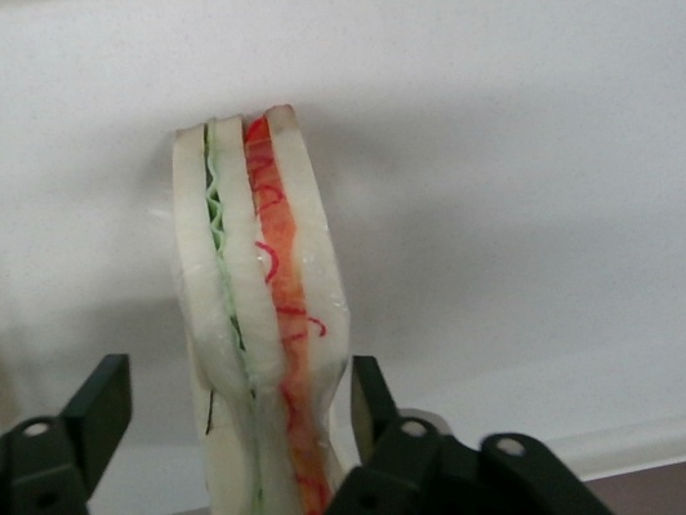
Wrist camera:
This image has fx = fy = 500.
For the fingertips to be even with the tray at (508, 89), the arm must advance 57 millimeters.
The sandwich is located 32 millimeters from the end effector's fingertips.
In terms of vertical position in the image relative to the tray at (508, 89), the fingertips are further down.
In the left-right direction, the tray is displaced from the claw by 106 millimeters to the right.
